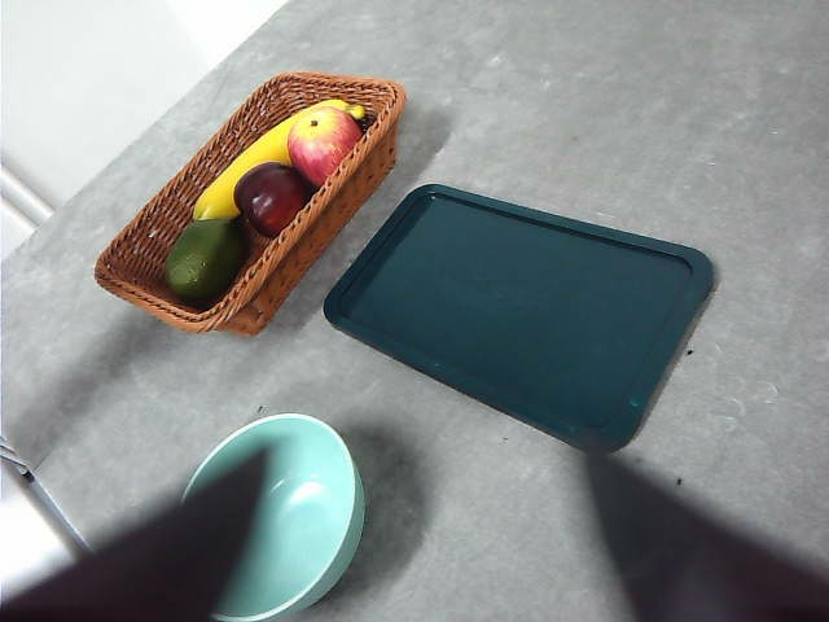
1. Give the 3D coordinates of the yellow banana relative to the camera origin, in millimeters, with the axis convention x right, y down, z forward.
(-194, -97, 540)
